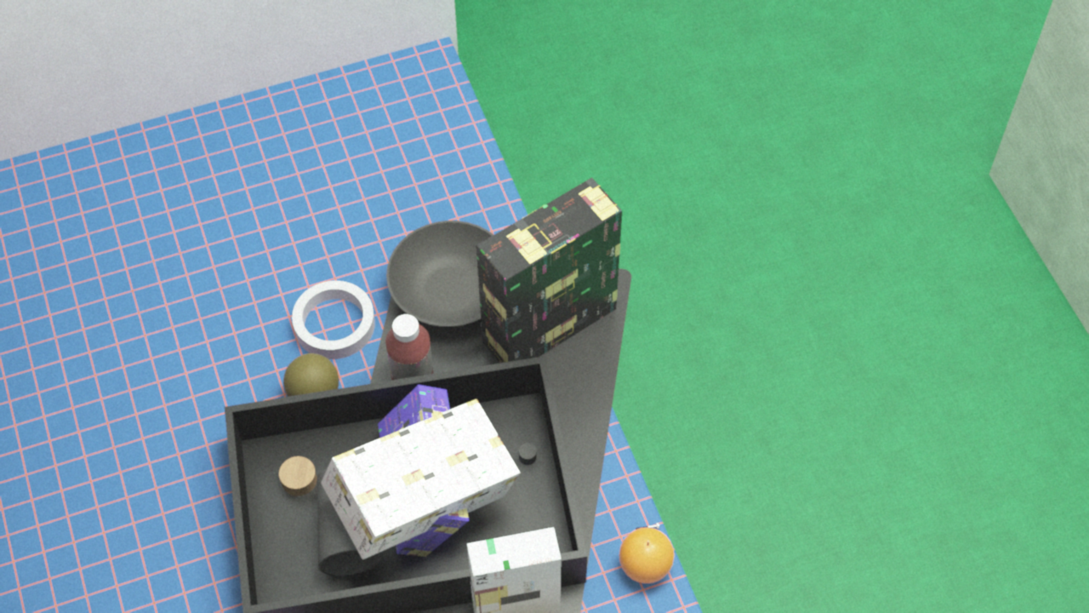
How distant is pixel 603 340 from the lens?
6.934ft

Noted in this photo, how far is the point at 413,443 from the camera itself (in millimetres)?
1876

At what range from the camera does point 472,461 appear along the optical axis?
1.89 m

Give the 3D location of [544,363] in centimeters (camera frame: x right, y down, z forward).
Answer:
(0.1, 6.8, 201.0)

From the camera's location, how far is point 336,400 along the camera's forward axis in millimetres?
1998

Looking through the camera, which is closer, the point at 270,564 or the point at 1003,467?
the point at 270,564

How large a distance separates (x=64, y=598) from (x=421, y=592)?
1.359 feet

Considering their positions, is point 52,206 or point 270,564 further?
point 52,206

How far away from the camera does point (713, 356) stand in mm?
3151

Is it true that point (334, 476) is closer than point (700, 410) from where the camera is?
Yes

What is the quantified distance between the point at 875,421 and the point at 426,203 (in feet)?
3.89

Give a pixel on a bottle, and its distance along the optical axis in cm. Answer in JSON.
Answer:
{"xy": [408, 349], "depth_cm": 200.3}

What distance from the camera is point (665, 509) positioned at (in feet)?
9.80

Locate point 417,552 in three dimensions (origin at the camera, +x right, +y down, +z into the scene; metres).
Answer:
(-0.145, 0.281, 1.944)

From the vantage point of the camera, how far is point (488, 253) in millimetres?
1925

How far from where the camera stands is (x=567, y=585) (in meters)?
1.94

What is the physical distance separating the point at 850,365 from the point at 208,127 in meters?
1.37

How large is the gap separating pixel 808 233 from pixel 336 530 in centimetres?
162.7

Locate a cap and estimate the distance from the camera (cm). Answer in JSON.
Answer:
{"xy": [527, 454], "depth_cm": 200.9}
